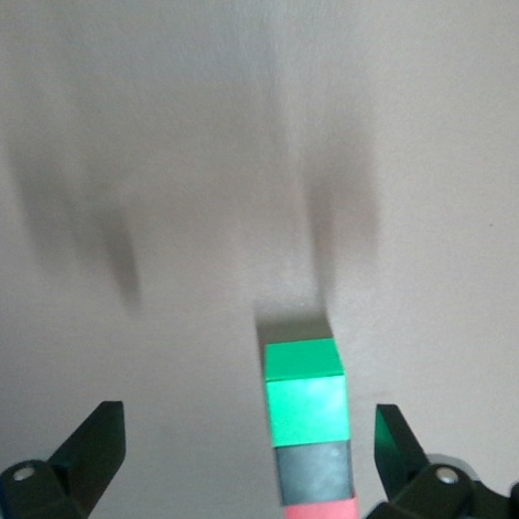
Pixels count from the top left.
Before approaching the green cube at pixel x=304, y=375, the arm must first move 2cm right and 2cm up.
